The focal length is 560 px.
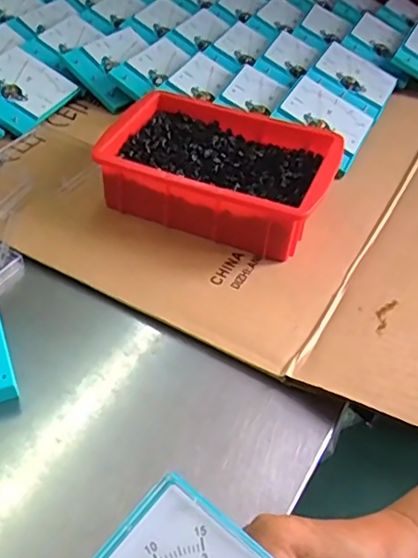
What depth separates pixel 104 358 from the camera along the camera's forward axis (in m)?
0.420

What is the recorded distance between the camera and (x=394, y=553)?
26.2cm

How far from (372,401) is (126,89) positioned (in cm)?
44.4

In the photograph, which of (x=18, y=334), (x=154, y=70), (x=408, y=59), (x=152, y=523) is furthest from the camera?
(x=408, y=59)

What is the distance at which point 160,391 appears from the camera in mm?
406

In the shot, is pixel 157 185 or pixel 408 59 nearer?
pixel 157 185

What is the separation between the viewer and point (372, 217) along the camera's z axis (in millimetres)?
547

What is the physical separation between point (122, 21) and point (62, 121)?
8.24 inches

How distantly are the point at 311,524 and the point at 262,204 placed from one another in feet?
0.855

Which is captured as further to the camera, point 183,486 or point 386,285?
point 386,285

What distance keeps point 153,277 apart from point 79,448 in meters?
0.162

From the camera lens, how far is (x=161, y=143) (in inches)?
21.12

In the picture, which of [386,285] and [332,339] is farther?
[386,285]

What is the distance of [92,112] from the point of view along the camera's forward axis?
0.656 metres

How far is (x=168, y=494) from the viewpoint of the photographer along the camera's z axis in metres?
0.233

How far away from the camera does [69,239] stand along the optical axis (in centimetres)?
49.5

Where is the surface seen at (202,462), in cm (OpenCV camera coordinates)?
(-0.4, 12.1, 36.7)

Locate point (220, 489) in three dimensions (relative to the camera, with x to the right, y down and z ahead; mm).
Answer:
(7, 135, 356)

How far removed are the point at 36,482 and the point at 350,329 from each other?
0.836ft

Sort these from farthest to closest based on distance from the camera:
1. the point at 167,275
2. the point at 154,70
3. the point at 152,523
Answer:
the point at 154,70
the point at 167,275
the point at 152,523

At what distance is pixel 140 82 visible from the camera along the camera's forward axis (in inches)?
25.48

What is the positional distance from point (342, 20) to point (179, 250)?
477 millimetres

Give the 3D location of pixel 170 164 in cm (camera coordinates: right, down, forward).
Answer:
(-3.7, -10.6, 52.4)
